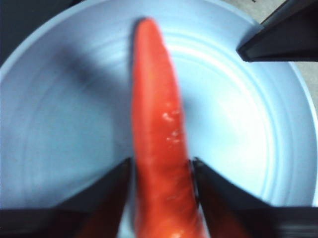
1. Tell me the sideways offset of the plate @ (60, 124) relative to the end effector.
From here, 6.2 centimeters left.
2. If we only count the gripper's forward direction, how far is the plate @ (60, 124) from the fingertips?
1.2 centimeters.
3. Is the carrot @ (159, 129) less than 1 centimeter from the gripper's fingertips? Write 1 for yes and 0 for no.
0
